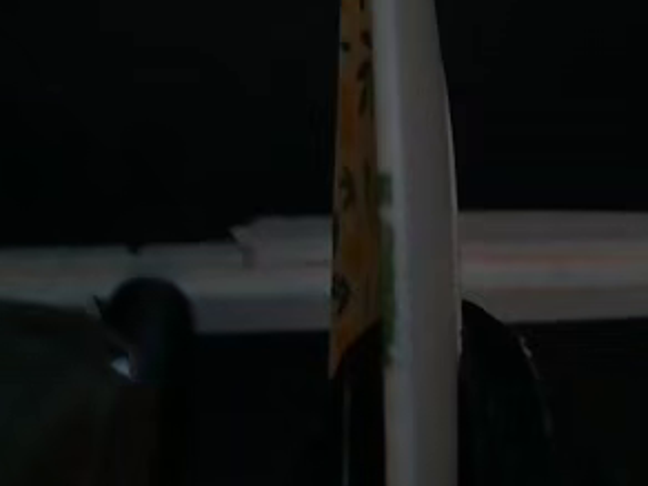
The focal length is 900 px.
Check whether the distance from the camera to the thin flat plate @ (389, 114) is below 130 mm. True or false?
True.
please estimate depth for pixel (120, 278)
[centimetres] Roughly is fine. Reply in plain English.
The range from the camera to pixel (120, 278) is 62 cm.
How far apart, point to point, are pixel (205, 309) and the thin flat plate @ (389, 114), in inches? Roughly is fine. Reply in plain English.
Between pixel (205, 309) and the thin flat plate @ (389, 114), the distance is 22 in.
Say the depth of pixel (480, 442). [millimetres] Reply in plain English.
From the lens, pixel (480, 442) is about 73 mm away.
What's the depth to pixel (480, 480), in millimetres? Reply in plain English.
The estimated depth of pixel (480, 480) from the camera is 70 mm.
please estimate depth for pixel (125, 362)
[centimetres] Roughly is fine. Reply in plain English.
From the lens, pixel (125, 362) is about 34 cm away.
